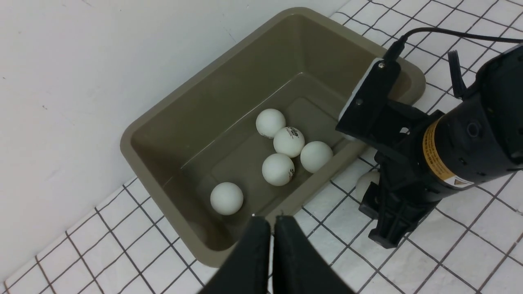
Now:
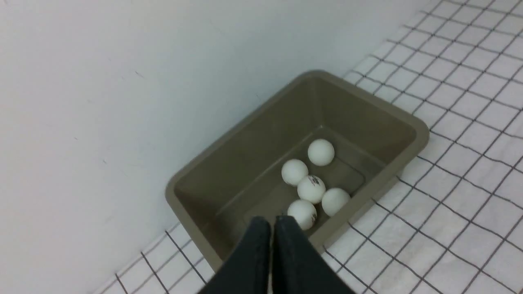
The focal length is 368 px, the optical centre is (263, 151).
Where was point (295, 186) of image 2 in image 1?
[271, 138]
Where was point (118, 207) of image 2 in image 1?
[65, 156]
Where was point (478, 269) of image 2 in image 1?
[466, 228]
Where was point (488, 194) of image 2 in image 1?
hidden
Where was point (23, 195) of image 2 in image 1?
out of view
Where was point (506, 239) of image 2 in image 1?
[497, 196]
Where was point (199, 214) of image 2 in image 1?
[161, 167]
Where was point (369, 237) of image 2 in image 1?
[350, 193]
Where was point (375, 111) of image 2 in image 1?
[364, 54]
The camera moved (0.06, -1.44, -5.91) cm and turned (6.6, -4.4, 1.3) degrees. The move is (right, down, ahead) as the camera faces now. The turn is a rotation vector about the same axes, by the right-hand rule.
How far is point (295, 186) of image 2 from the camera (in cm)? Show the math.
Match in image 1: (271, 138)
Lens distortion: small
With the camera's turn undone = (271, 138) rotated by (-6.6, 4.4, -1.3) degrees = (300, 180)
Shift in y = 180 - 186 = -6 px, too small to triangulate
Depth by eye ~ 55.5 cm
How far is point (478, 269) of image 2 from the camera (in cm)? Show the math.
Match in image 1: (466, 228)
Lens distortion: small
With the camera's turn undone = (466, 228) rotated by (-6.6, 4.4, -1.3) degrees = (514, 273)
Shift in x = 514 - 478 = 36 px
Pixels from centre = 514 - 263 = 251 px
Depth = (focal length * move right - pixels from centre * move ahead) / shift = (368 * 0.06 - 251 * (-5.91)) / 36 = (22.08 - (-1483.41)) / 36 = 1505.49 / 36 = 41.8 cm
